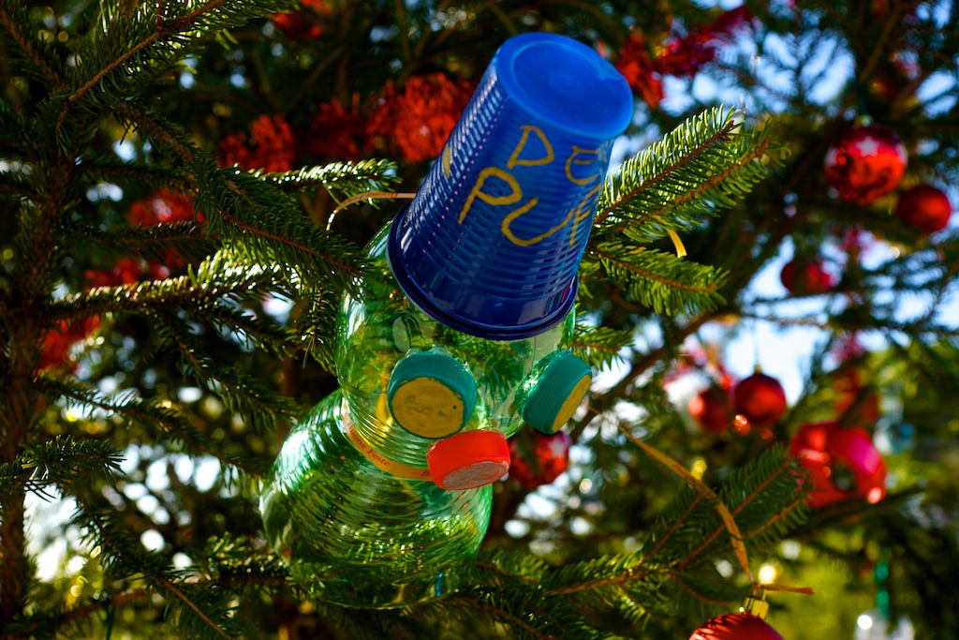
which is nearer, the red christmas bauble @ <839, 464> or the blue plastic cup
(A) the blue plastic cup (B) the red christmas bauble
=> A
which is nearer, the point at <859, 9> or the green bottle cap @ <431, 394>
(A) the point at <859, 9> (B) the green bottle cap @ <431, 394>
=> B
which is nearer, the point at <745, 160> or the red bottle cap @ <469, 460>
(A) the red bottle cap @ <469, 460> (B) the point at <745, 160>
=> A
